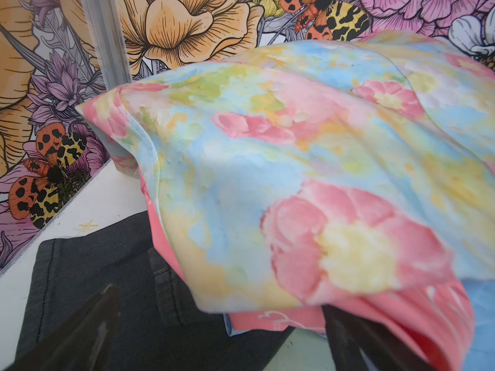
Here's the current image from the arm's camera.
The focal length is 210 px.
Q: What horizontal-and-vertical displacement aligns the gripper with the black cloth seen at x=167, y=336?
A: left: 4.3cm and down: 9.8cm
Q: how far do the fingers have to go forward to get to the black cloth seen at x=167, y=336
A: roughly 3.8cm
